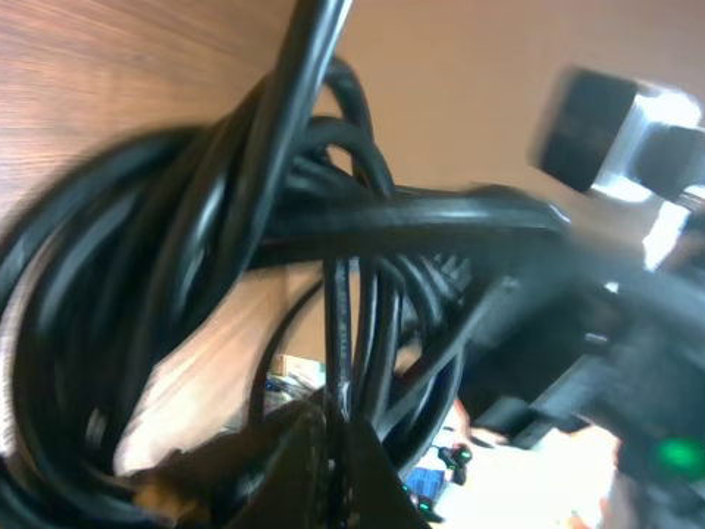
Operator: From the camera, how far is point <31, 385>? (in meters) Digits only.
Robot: 0.098
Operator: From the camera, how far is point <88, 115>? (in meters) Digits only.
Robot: 0.362
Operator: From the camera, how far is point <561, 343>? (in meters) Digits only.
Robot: 0.170
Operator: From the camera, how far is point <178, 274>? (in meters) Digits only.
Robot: 0.095
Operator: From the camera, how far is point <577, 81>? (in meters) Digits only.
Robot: 0.189
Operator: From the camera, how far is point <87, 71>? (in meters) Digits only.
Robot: 0.354
